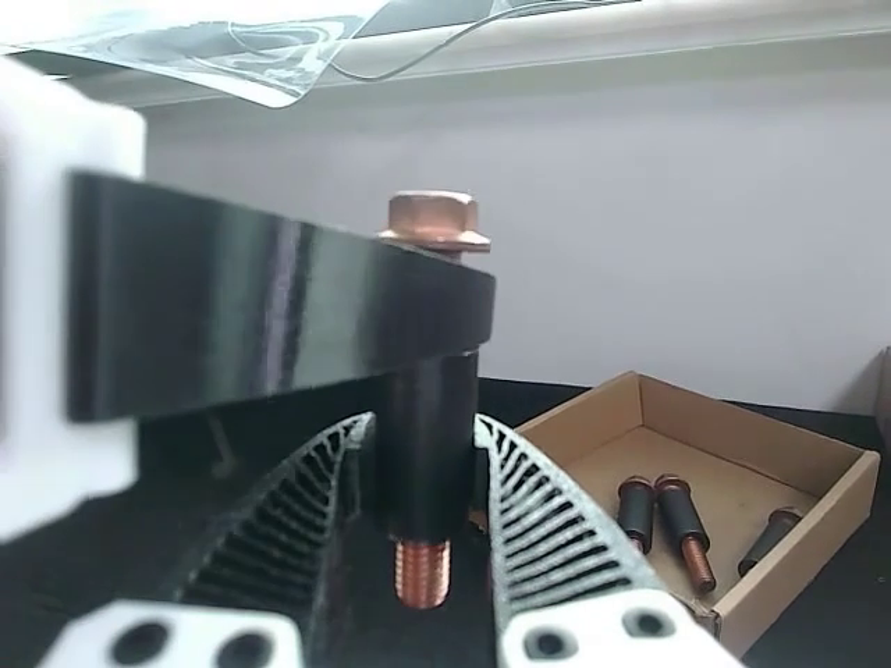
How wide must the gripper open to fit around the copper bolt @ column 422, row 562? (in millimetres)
11 millimetres

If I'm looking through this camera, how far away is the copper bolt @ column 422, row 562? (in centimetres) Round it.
12 centimetres

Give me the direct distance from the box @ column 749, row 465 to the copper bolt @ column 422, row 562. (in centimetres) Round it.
32 centimetres

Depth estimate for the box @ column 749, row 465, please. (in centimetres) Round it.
38 centimetres

